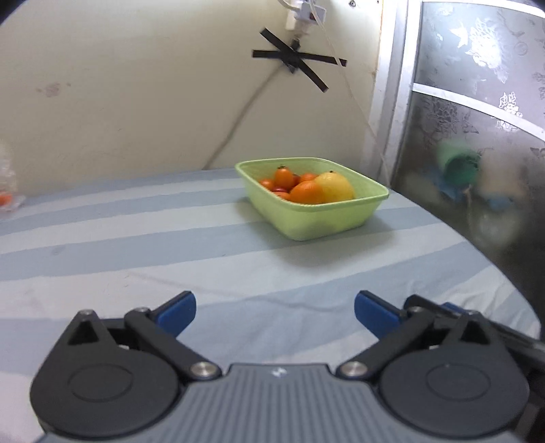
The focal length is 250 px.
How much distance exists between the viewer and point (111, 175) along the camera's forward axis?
0.427 m

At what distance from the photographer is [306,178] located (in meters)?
0.369

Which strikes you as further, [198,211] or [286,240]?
[198,211]

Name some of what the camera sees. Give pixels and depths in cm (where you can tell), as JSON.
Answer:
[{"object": "taped cable", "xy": [296, 65]}, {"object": "frosted window", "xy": [477, 136]}, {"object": "light green basket", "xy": [327, 222], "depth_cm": 27.5}, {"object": "yellow citrus", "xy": [336, 187], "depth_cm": 30.4}]

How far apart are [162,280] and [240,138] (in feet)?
1.269

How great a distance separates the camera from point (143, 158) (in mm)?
443

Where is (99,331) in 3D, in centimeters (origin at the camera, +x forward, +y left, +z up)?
(6.8, 6.1, -3.3)

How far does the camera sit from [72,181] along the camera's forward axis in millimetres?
389

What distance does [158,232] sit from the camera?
0.911 feet

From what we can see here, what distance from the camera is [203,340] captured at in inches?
6.69

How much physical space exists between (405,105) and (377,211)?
1.209 ft

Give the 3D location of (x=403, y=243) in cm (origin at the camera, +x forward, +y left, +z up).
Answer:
(30.8, -16.8, -1.1)

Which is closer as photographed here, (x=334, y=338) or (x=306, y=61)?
(x=334, y=338)

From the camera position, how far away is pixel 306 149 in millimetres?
586

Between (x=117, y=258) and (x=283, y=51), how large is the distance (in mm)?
483

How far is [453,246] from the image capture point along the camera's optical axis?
1.038ft

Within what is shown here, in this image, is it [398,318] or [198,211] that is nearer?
[398,318]

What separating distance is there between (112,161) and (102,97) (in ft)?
0.432
